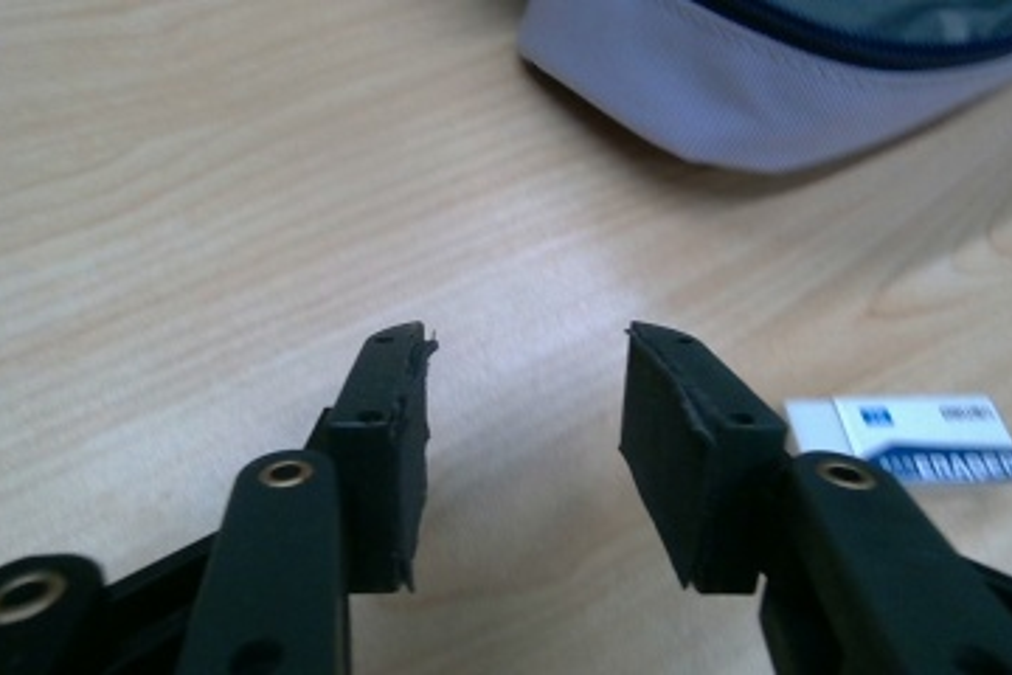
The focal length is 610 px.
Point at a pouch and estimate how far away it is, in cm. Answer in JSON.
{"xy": [766, 85], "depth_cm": 12.8}
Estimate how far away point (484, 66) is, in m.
0.18
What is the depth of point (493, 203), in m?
0.16
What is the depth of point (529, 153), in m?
0.17
